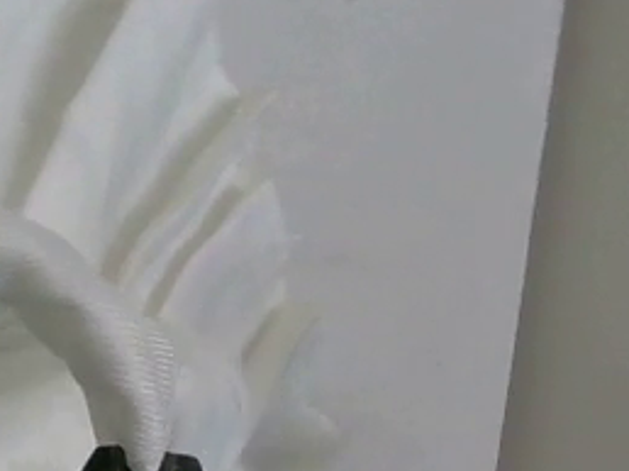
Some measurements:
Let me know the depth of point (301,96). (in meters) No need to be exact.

~0.42 m

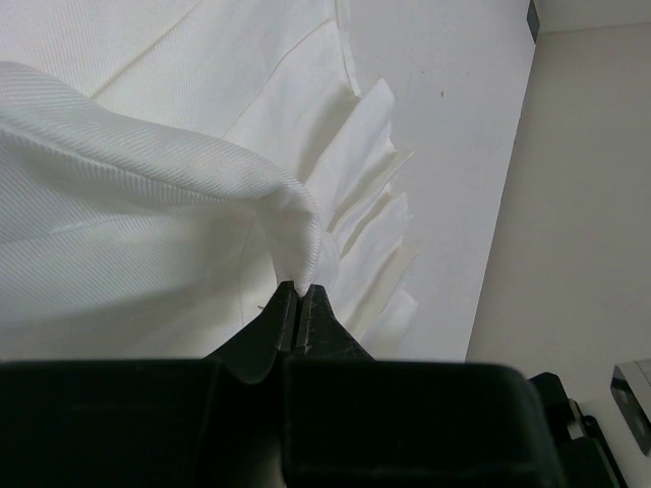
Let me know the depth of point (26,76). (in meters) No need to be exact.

~0.12 m

